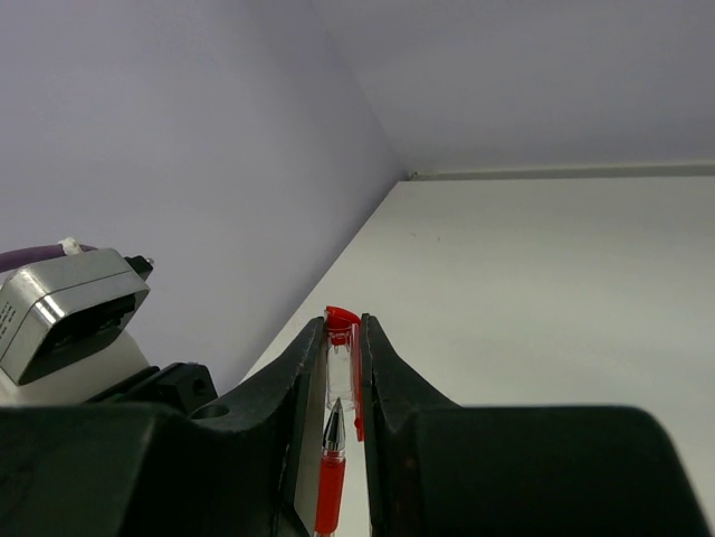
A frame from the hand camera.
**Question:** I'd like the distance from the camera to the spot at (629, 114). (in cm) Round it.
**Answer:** It's about 53 centimeters away.

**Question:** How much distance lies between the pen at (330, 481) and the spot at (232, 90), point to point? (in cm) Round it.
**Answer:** About 60 centimeters.

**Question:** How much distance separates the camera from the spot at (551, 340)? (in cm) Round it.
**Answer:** I'd say 45 centimeters.

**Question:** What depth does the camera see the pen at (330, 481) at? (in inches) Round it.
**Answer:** Roughly 6 inches from the viewpoint.

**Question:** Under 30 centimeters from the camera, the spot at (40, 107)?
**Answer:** no

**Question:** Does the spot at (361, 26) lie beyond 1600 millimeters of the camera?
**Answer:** no

